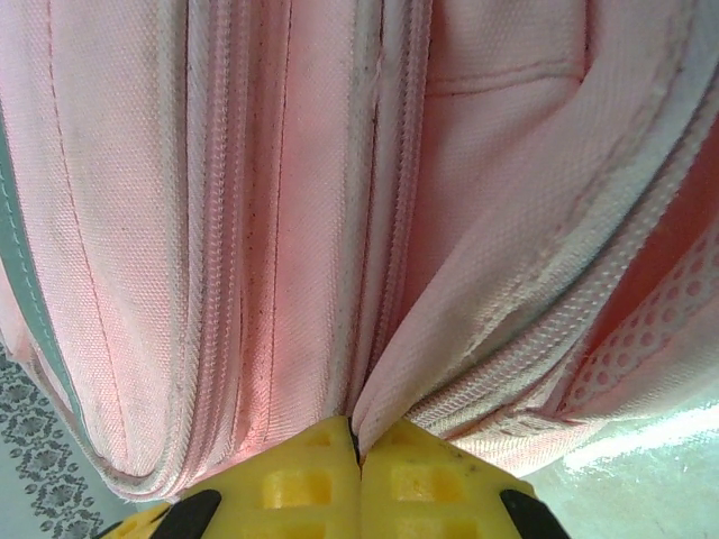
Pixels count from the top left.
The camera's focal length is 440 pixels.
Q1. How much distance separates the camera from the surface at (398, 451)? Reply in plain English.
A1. It's roughly 0.075 meters from the lens.

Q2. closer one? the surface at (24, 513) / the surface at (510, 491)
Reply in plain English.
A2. The surface at (510, 491).

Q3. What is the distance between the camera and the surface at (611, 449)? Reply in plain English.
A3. I'd estimate 0.164 meters.

